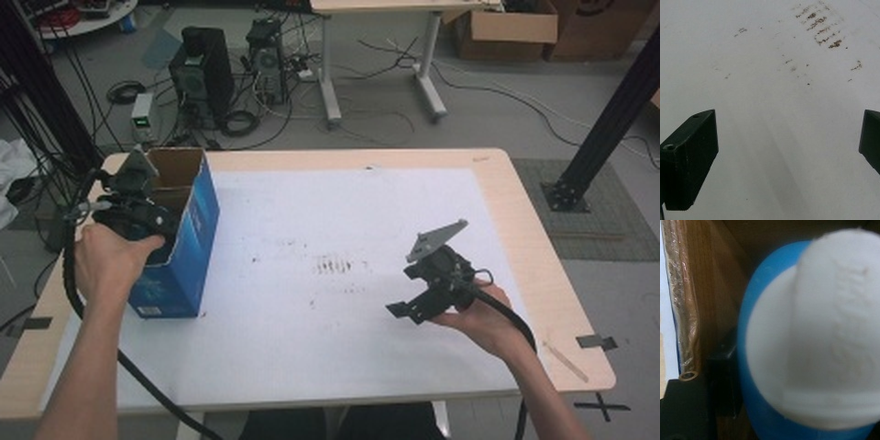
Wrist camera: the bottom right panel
Input: Checking: how far is the point at [684, 271] from the point at [725, 261]?
(a) 6.9 centimeters
(b) 4.0 centimeters
(c) 11.8 centimeters
Output: (b) 4.0 centimeters
Input: The point at [741, 235] from the point at [718, 232], distance?
(a) 2.5 centimeters
(b) 1.2 centimeters
Output: (a) 2.5 centimeters
Input: What's the camera depth reading for the point at [741, 235]?
(a) 18.4 centimeters
(b) 27.7 centimeters
(c) 12.3 centimeters
(d) 8.2 centimeters
Output: (c) 12.3 centimeters
Input: So how much further back is the point at [728, 244] than the point at [684, 271], then?
(a) 2.8 centimeters
(b) 4.2 centimeters
Output: (b) 4.2 centimeters
